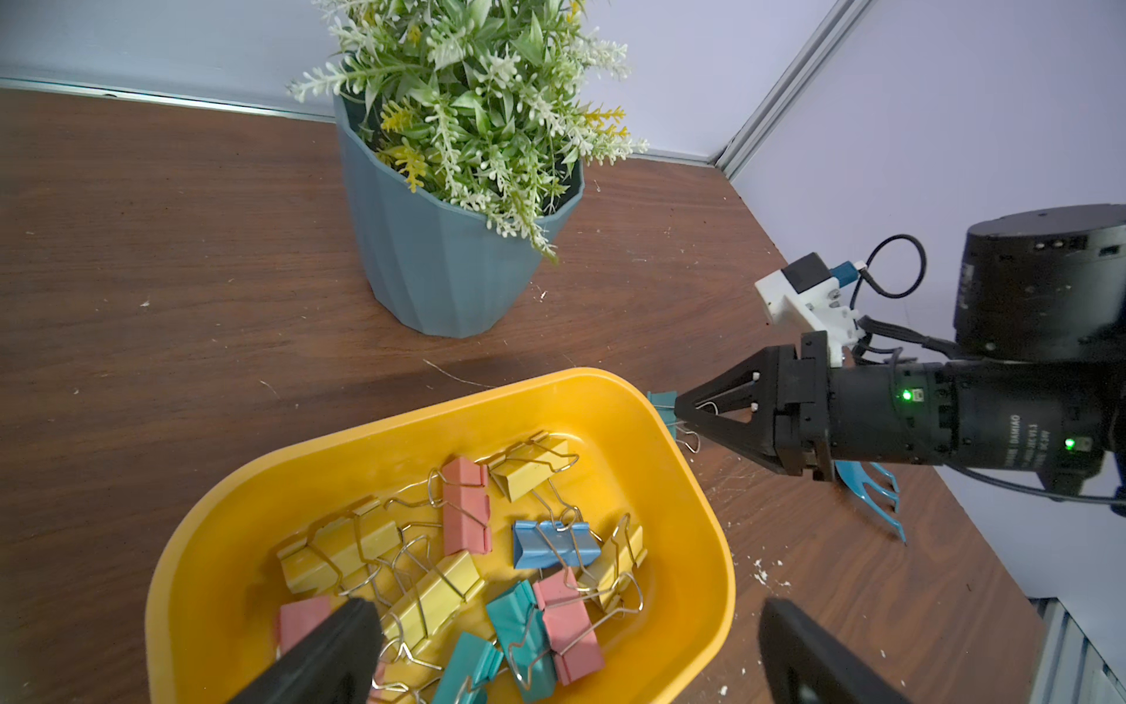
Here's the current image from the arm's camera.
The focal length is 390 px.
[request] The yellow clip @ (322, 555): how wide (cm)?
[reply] I'd estimate 3.0 cm.
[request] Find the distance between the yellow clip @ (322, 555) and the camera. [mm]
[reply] It's about 194 mm away.
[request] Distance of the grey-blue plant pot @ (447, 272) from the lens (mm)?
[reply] Around 222 mm.
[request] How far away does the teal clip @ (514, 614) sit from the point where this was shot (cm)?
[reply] That's 21.5 cm.
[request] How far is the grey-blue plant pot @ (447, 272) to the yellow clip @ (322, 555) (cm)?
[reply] That's roughly 15.0 cm.
